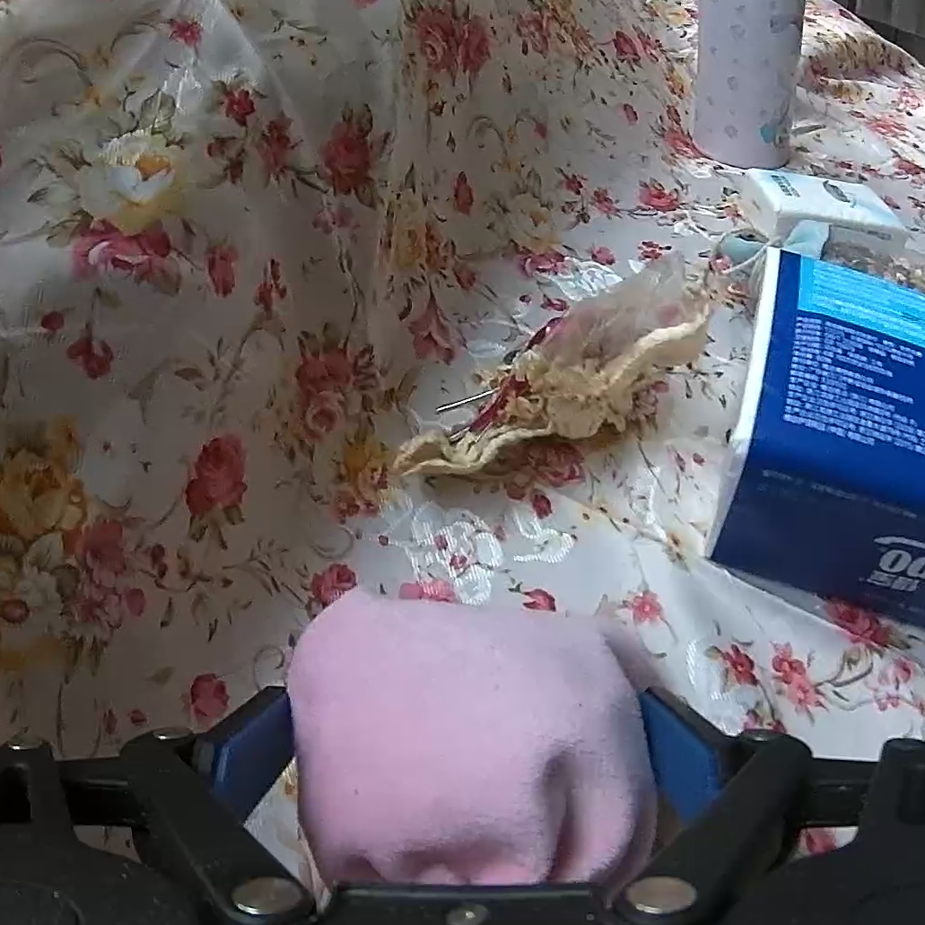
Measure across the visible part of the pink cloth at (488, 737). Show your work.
Physical size ≈ 6.3 cm
Edge pixels: (295, 737), (644, 737)
Apparent size = 644 - 295 = 349 px
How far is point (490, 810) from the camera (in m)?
0.10
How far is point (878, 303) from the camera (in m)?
0.16
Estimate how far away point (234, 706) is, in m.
0.17
